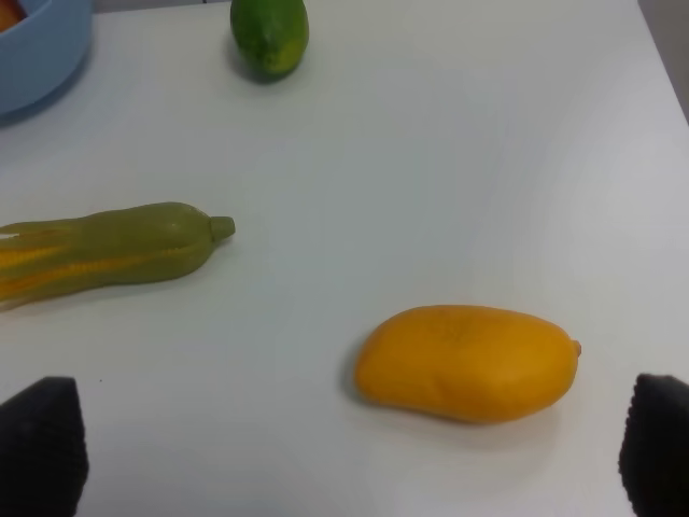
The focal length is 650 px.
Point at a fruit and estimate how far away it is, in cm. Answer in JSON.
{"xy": [481, 365], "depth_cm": 33.5}
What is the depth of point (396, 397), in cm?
35.0
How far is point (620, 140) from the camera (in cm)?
49.8
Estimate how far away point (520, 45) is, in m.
0.567
